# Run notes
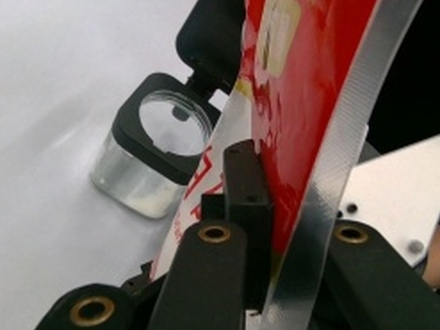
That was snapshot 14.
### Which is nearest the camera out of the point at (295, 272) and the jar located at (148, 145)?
The nearer one is the point at (295, 272).

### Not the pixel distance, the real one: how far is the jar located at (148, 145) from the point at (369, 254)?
The distance is about 7.9 inches.

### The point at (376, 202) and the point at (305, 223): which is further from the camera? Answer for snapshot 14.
The point at (376, 202) is further away.

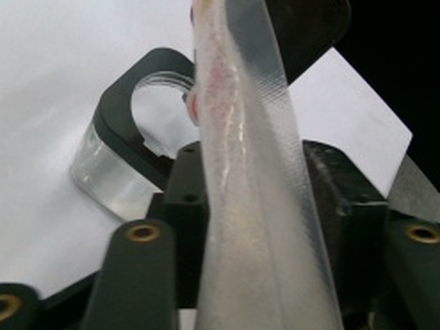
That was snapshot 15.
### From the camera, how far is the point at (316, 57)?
Around 8.3 inches.

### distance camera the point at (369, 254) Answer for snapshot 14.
It's roughly 2.7 inches from the lens.

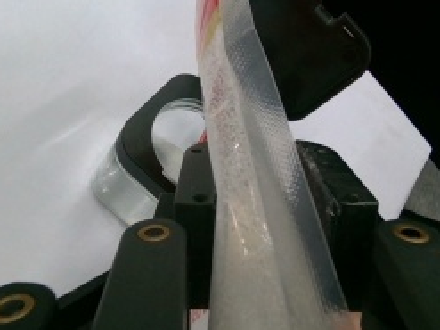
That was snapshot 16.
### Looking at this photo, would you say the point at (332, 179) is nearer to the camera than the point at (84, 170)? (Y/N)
Y

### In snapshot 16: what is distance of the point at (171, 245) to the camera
Its depth is about 2.9 inches.

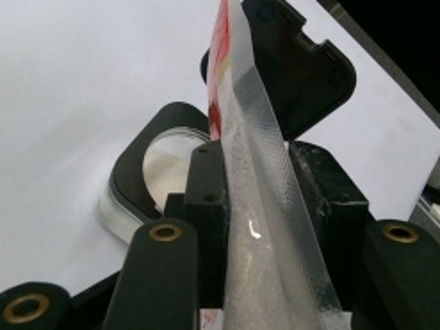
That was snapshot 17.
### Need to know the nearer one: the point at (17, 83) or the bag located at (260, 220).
The bag located at (260, 220) is closest.

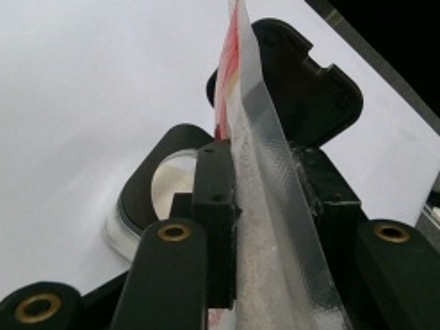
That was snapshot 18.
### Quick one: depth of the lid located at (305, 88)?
Approximately 7.8 inches.

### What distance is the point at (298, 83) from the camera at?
Approximately 7.8 inches.

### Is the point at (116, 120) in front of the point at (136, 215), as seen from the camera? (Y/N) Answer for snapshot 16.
N

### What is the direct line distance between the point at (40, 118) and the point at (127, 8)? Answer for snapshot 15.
5.3 inches

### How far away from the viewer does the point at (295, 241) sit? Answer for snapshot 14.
The camera is 2.8 inches from the point at (295, 241).

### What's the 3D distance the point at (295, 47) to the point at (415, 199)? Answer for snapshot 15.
Best guess: 59.0 inches.

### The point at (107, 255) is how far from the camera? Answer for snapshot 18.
10.6 inches from the camera.

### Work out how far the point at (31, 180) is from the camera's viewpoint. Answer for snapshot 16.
I'd say 9.7 inches.

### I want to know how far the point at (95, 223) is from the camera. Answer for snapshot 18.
The depth is 10.8 inches.

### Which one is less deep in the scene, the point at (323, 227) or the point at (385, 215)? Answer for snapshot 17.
The point at (323, 227) is the nearer one.

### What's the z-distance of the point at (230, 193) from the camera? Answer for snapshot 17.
I'd say 3.5 inches.

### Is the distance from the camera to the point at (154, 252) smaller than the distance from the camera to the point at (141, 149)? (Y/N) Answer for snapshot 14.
N

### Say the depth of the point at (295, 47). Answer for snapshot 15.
It's 8.2 inches away.

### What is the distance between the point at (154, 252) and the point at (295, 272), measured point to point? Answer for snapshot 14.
~9.9 inches

